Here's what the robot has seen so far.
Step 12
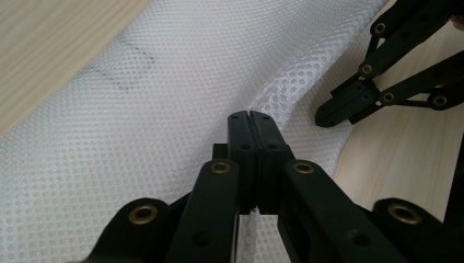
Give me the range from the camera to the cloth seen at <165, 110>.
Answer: about 17.3 cm
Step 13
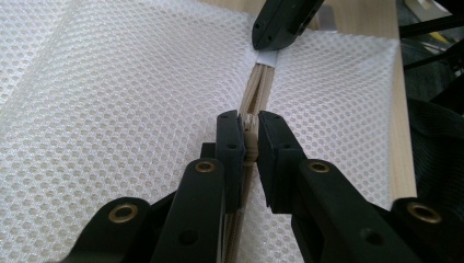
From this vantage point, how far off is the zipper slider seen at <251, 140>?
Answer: about 10.3 cm
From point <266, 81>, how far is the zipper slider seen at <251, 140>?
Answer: about 5.3 cm
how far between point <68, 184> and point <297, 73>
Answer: about 13.5 cm
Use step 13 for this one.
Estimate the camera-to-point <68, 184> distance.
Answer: about 10.4 cm
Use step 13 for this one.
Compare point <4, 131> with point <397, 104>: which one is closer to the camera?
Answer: point <4, 131>
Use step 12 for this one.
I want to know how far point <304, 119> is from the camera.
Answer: about 17.5 cm
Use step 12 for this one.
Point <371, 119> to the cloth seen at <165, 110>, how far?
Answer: about 15.8 cm
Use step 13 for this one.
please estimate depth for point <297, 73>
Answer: about 14.8 cm
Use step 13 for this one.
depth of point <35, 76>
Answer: about 11.8 cm
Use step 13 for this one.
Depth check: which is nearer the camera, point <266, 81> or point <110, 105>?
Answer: point <110, 105>
